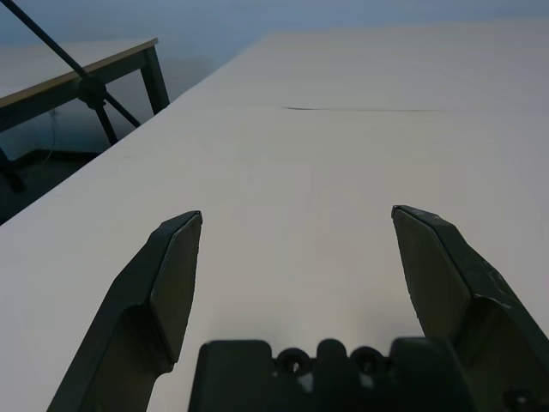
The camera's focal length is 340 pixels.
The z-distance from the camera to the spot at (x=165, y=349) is 0.086 meters.
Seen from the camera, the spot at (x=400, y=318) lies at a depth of 0.181 meters.
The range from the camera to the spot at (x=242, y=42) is 1.168 meters.
